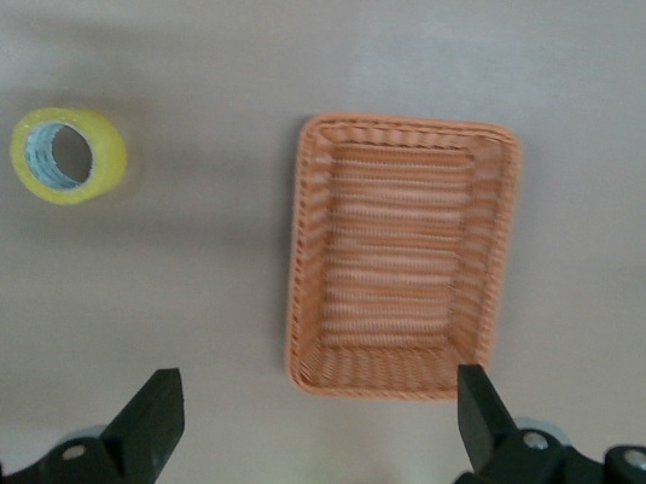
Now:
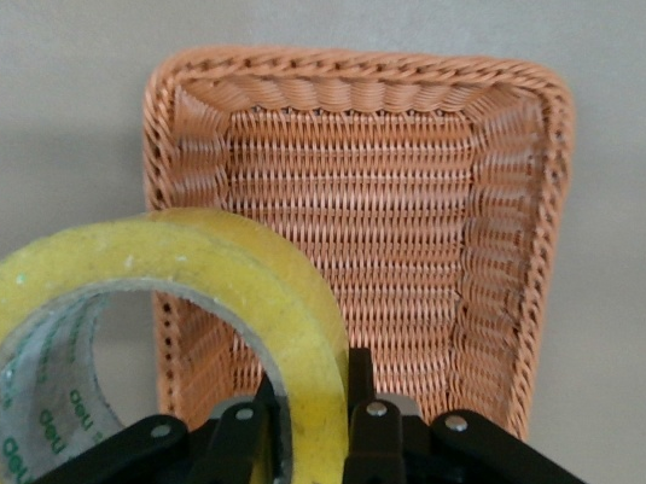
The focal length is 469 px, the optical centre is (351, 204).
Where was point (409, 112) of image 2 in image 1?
[434, 147]
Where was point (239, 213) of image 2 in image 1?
[337, 197]
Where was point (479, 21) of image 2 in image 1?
[477, 97]
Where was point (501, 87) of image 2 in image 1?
[484, 137]
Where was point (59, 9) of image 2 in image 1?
[252, 85]
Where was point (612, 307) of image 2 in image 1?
[556, 271]
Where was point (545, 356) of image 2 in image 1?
[512, 299]
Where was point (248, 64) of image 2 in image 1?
[353, 121]
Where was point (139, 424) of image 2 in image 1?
on the gripper
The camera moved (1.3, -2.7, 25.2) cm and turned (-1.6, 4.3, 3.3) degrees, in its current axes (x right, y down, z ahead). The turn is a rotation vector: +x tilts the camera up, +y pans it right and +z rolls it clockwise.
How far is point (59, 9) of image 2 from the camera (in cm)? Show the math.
Same point in image 1: (252, 85)
Lens distortion: small
Corrected for the turn = (252, 85) rotated by (1.6, -4.3, -3.3) degrees = (206, 76)
Shift in x = 206 - 59 = 147 px
Pixels from centre = 206 - 351 = -145 px
Depth = (focal length * move right - pixels from centre * move ahead) / shift = (469 * 1.3 - (-145) * 25.2) / 147 = (609.7 - (-3654)) / 147 = 4263.7 / 147 = 29.0 cm
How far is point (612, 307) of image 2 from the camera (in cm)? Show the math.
Same point in image 1: (556, 271)
Lens distortion: small
Corrected for the turn = (556, 271) rotated by (1.6, -4.3, -3.3) degrees = (518, 245)
Shift in x = 518 - 612 = -94 px
Pixels from centre = 518 - 351 = 167 px
Depth = (focal length * move right - pixels from centre * move ahead) / shift = (469 * 1.3 - 167 * 25.2) / (-94) = (609.7 - 4208.4) / (-94) = -3598.7 / (-94) = 38.3 cm
